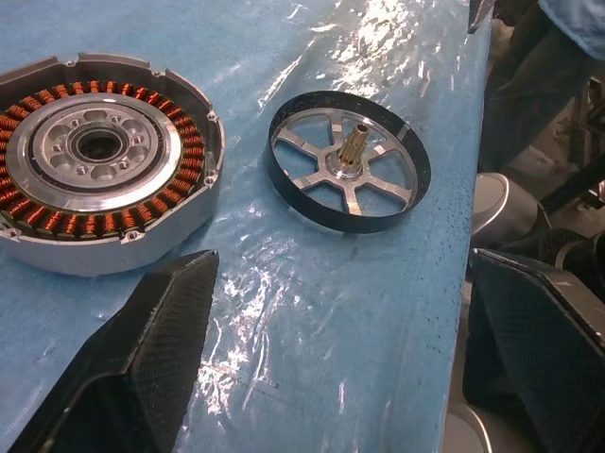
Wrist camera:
[request] Which is at a greater distance from the camera, the surface at (319, 277) or the surface at (45, 154)?
a: the surface at (319, 277)
b: the surface at (45, 154)
[reply] a
[request] If you measured straight from the surface at (37, 137) to the surface at (319, 277) with a ruler, what would you get?
a: 0.044 m
b: 0.207 m
c: 0.073 m
d: 0.123 m
[reply] d
[request] How far away from the viewer does the surface at (394, 142) sit?
a: 0.223 m
b: 0.903 m
c: 0.111 m
d: 0.449 m
[reply] a
[request] Find the distance between the surface at (37, 137) and the camera.
a: 0.208 m
b: 0.135 m
c: 0.087 m
d: 0.056 m
[reply] b
[request] What depth would a depth sensor at the camera report for the surface at (308, 229)?
a: 0.097 m
b: 0.177 m
[reply] b
[request] Can you tell how far the surface at (46, 373) is from the camera?
a: 0.659 m
b: 0.121 m
c: 0.375 m
d: 0.213 m
[reply] b
[request] The surface at (357, 115): more than 0.095 m from the lens or not?
a: No
b: Yes
[reply] b
